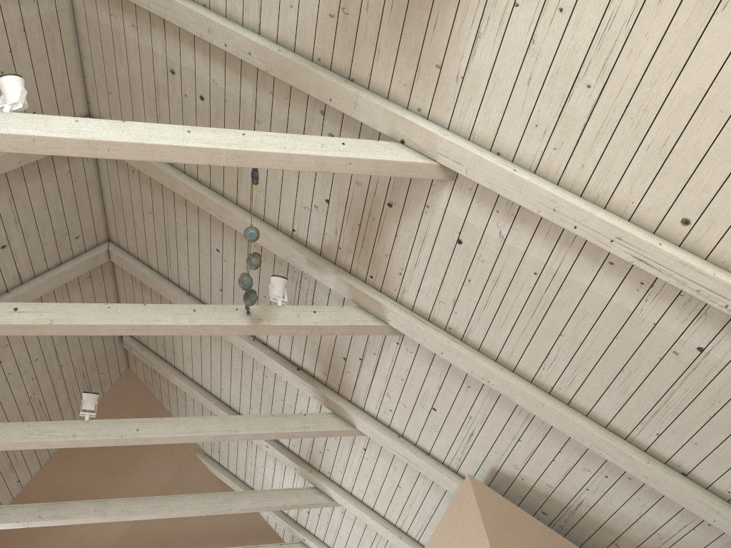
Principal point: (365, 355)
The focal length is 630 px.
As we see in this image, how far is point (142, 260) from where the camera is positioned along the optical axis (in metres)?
2.76

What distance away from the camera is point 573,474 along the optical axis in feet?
6.57

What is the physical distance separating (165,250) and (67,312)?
2.76 feet

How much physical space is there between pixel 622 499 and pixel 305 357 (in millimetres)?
1240

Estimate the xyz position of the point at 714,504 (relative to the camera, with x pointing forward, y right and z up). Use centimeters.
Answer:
(171, 95, -40)

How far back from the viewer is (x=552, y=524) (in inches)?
86.5

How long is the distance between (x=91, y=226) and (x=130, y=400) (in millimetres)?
1137

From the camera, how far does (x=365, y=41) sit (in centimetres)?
156

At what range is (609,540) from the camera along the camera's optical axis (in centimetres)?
208

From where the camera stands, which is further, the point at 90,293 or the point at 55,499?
the point at 55,499

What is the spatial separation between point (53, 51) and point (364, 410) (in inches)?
65.5

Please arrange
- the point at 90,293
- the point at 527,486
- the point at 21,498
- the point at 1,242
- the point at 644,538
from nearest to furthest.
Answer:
the point at 644,538 → the point at 527,486 → the point at 1,242 → the point at 90,293 → the point at 21,498

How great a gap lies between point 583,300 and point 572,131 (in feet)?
1.42

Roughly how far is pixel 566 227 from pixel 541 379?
52 cm

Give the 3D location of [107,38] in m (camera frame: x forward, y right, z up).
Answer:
(2.09, -0.86, 1.05)

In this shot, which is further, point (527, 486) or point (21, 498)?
point (21, 498)

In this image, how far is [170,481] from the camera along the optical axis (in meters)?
3.51

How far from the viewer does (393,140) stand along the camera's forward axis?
1.68 meters

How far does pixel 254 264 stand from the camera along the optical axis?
167cm

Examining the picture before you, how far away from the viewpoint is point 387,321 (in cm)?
203

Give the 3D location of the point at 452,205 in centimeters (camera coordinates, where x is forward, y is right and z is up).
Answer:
(169, 24, 40)

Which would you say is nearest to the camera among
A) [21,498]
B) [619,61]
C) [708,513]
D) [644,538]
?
[619,61]

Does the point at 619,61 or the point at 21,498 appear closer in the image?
the point at 619,61
